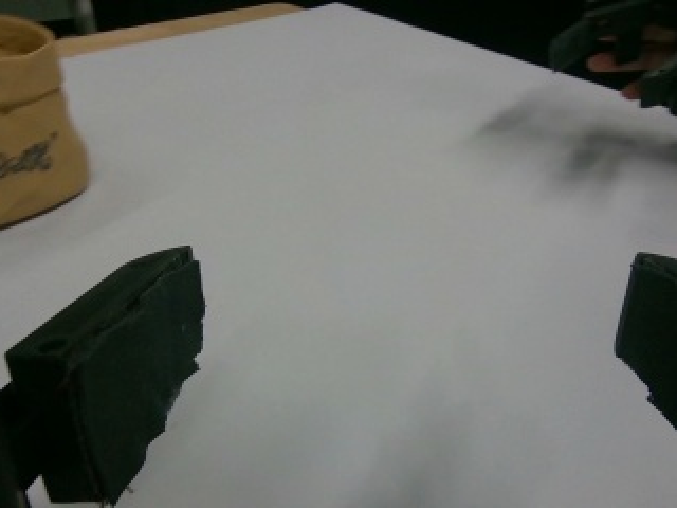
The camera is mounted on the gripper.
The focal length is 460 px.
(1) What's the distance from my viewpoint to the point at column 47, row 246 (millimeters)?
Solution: I'd estimate 228 millimeters.
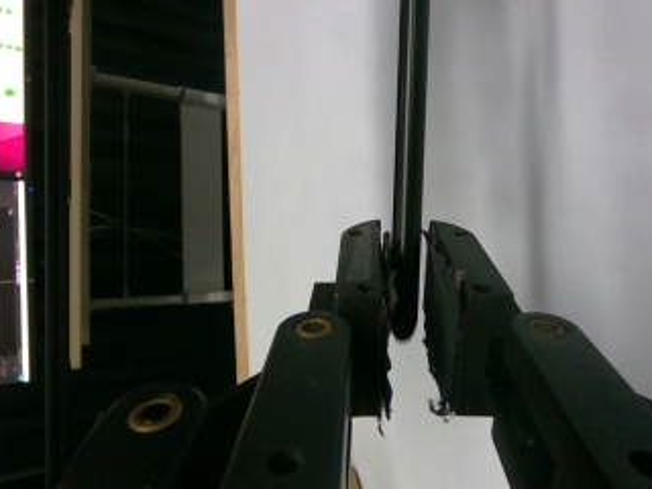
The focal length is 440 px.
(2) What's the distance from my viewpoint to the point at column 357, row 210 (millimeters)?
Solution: I'd estimate 265 millimeters.
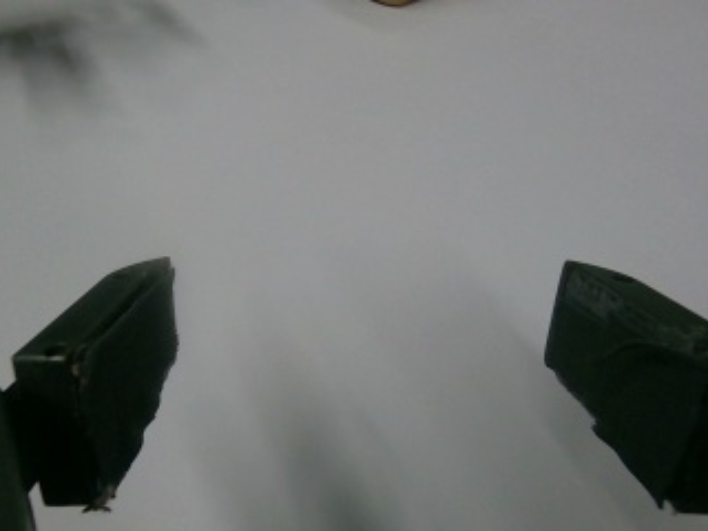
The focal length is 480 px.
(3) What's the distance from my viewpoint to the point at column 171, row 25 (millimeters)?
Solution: I'd estimate 363 millimeters.
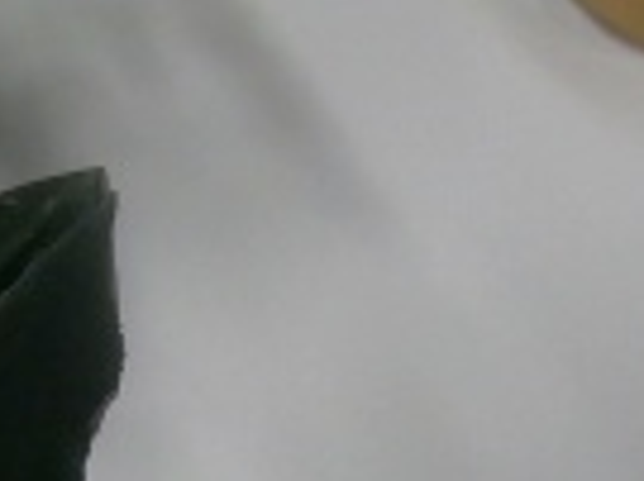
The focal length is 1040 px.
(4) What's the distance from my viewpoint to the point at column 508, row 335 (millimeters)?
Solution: I'd estimate 273 millimeters.
